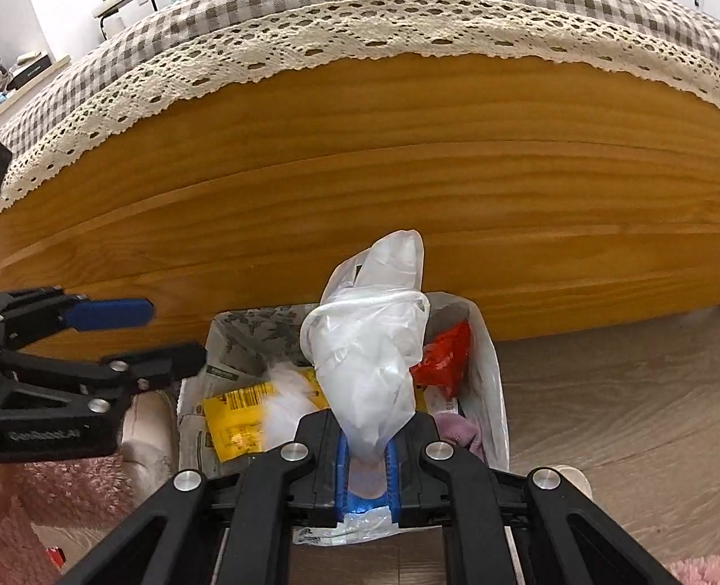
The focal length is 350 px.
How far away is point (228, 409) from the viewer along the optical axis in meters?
0.289

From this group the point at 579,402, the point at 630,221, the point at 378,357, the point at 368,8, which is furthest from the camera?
the point at 579,402

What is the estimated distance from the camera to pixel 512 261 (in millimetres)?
271

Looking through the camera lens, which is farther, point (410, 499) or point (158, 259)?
point (158, 259)

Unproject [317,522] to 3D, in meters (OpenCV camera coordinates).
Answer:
(-0.010, 0.053, 0.066)

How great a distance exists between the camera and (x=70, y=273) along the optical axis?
0.278m

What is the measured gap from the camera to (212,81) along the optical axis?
0.148 meters

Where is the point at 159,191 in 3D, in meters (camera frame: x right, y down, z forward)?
(-0.141, -0.072, 0.207)

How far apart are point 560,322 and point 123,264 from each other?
0.478m

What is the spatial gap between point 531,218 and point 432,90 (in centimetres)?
12.5

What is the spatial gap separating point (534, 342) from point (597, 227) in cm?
26.1

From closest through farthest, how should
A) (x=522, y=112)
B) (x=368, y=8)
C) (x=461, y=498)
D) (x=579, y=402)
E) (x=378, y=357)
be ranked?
(x=461, y=498) → (x=378, y=357) → (x=368, y=8) → (x=522, y=112) → (x=579, y=402)

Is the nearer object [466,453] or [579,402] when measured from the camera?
[466,453]

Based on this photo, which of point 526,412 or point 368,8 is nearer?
point 368,8

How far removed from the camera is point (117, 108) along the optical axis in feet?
0.496

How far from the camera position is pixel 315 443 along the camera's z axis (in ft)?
0.275

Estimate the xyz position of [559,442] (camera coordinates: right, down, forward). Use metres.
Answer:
(0.262, 0.197, 0.370)

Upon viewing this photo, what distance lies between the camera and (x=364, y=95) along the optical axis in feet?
0.528

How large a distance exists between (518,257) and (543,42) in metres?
0.179

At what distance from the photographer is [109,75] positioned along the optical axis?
0.464ft

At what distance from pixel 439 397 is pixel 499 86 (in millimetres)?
272

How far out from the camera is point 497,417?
0.230 meters

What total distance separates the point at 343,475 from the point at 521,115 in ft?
0.638
